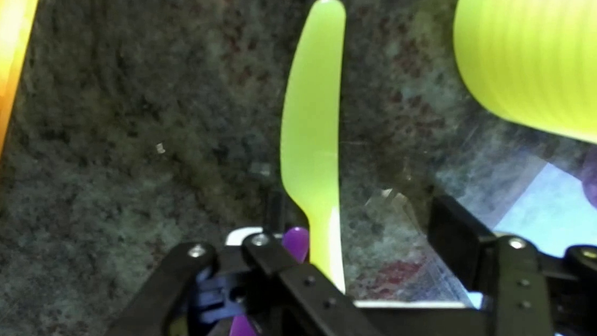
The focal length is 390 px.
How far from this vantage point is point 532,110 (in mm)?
120

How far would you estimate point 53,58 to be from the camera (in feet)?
0.464

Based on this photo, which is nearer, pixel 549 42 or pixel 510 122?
pixel 549 42

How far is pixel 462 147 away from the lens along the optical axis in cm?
15.7

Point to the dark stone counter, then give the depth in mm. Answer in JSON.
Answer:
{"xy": [126, 158], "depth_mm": 155}

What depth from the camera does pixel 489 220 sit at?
6.64 inches

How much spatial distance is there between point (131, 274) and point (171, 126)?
0.073m

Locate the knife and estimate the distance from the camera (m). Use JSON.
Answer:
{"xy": [313, 127], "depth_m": 0.151}

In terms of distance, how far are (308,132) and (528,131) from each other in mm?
85

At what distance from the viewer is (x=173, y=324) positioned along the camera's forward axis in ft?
0.285

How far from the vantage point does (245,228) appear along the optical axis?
0.167 meters

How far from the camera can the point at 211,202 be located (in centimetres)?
16.3

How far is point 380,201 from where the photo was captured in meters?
0.164

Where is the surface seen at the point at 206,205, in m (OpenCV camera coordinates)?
(-0.039, 0.016, 0.163)

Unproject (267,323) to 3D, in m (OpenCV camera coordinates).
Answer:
(-0.009, 0.043, 0.107)

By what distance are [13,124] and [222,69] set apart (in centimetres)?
8.6

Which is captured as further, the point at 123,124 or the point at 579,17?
the point at 123,124

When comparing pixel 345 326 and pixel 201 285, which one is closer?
pixel 345 326

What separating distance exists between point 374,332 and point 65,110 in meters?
0.138

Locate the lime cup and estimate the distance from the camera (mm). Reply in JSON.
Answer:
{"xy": [545, 52], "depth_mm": 102}
